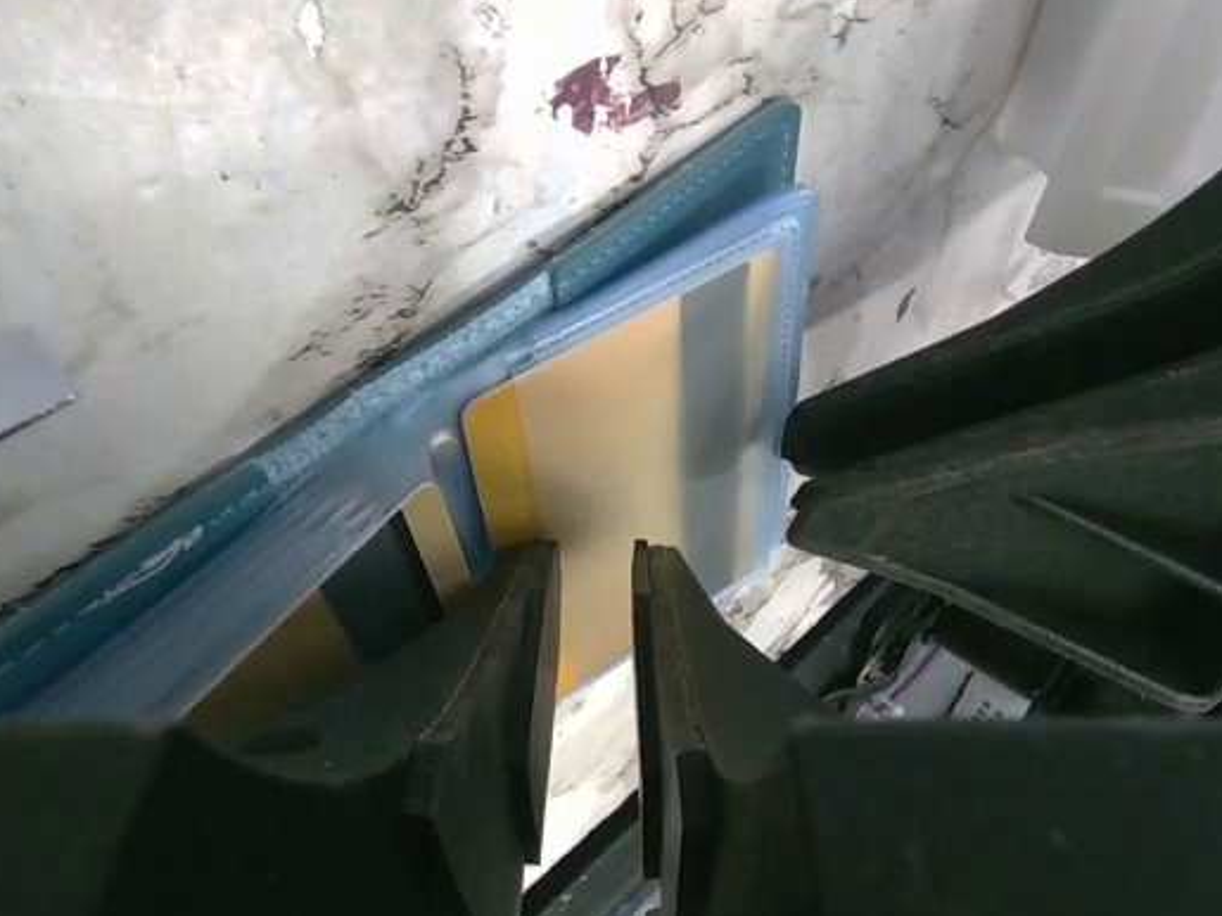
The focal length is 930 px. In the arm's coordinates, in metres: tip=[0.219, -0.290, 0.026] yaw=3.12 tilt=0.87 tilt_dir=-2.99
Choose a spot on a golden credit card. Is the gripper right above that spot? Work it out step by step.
Golden credit card: pixel (608, 414)
Spot straight below the gripper: (530, 522)
Offset right in the image ≈ 0.008 m
Offset up in the image ≈ 0.024 m
Image right, in the arm's axes = (cos(yaw), sin(yaw)) = (cos(3.12), sin(3.12)) = (-1.000, 0.022)
Image up, in the arm's axes = (-sin(yaw), cos(yaw)) = (-0.022, -1.000)
Move = offset right × image right + offset up × image up = 0.008 × (-1.000, 0.022) + 0.024 × (-0.022, -1.000) = (-0.009, -0.024) m
Target = tip + move = (0.219, -0.290) + (-0.009, -0.024) = (0.210, -0.314) m
Distance to move = √((-0.009)² + (-0.024)²) = 0.026 m
Lined up (within 0.02 m)? 0.026 ≥ 0.02, so no
